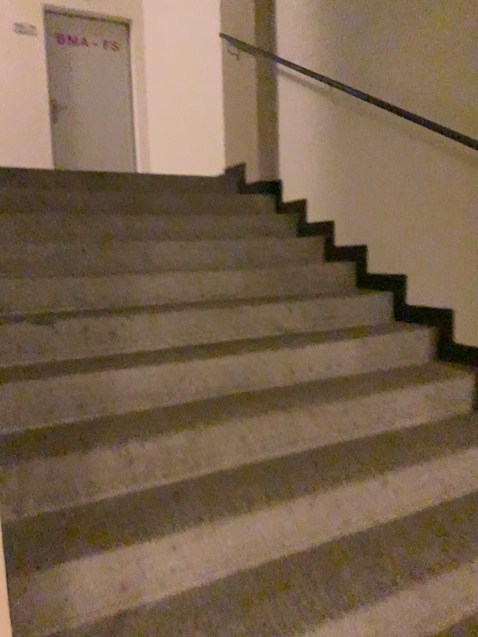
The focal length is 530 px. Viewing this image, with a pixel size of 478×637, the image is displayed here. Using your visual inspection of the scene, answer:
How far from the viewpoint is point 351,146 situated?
3.09 metres

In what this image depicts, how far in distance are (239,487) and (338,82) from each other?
2.50 meters

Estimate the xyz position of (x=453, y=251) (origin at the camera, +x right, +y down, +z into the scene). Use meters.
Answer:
(1.01, -0.28, 2.50)

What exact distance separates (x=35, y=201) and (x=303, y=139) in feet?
5.75

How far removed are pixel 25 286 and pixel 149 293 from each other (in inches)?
21.8

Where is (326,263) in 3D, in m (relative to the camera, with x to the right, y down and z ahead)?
(0.51, -0.27, 3.06)

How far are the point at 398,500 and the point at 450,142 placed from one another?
1618mm

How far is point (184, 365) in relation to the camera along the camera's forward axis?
6.78 ft

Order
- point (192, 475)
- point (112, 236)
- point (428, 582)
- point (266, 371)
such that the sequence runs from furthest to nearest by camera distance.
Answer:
point (112, 236)
point (266, 371)
point (192, 475)
point (428, 582)

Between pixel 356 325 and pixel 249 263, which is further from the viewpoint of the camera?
pixel 249 263

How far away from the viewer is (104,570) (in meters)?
1.33

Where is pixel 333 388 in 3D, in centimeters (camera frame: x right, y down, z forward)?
(39, 32, 219)

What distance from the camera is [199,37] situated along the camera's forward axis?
4.53m

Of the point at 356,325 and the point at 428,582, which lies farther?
the point at 356,325

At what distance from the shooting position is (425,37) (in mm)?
2516

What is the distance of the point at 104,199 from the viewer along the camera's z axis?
10.7 feet

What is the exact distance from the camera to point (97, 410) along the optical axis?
5.89 feet

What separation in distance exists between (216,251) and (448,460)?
1.67 m

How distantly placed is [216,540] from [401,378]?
1.19 metres

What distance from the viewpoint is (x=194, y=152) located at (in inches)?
189

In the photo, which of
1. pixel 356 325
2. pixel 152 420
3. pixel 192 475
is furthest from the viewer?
pixel 356 325

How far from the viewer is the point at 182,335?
2277 mm

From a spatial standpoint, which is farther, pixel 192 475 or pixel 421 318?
pixel 421 318
